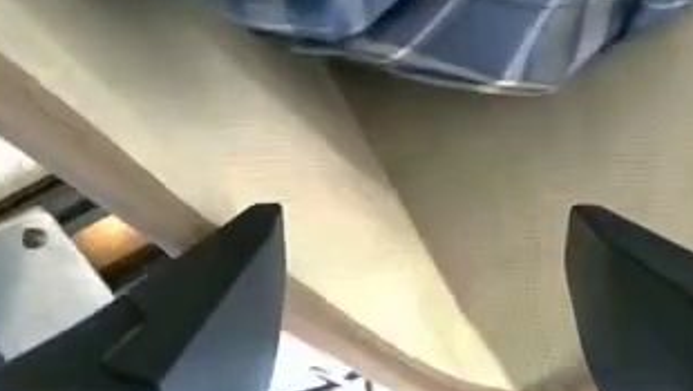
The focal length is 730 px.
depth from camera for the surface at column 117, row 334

2.7 inches

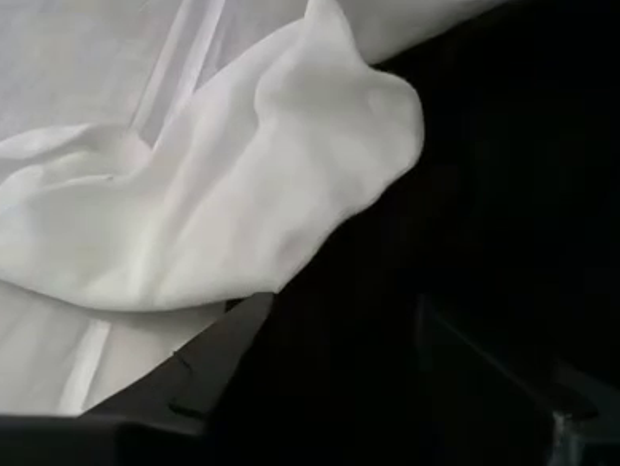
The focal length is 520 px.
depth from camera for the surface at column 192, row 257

6.1 inches

